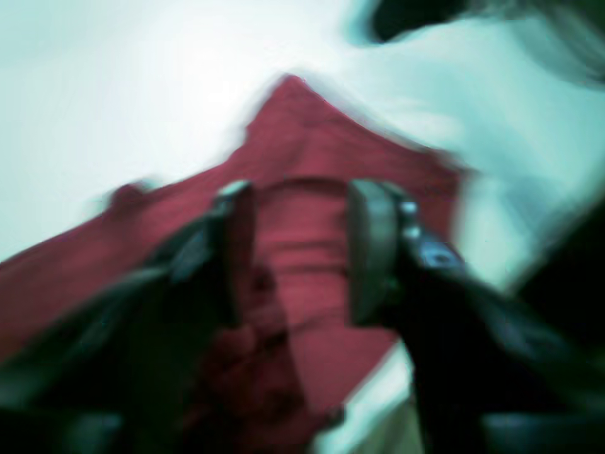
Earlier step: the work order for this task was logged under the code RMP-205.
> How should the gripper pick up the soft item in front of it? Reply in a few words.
Pinch a raised fold gently
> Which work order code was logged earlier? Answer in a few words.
RMP-205
> does point (73, 127) sit closer to the lens than point (220, 381) does
no
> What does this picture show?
A blurry close-up shows two dark gripper fingers in front of a crumpled piece of dark red cloth lying on a pale surface.
> The T-shirt near (304, 145) — depth, in m?
0.295
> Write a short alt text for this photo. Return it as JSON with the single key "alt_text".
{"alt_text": "Blurry view of dark gripper fingers over crumpled dark red fabric on a pale surface"}
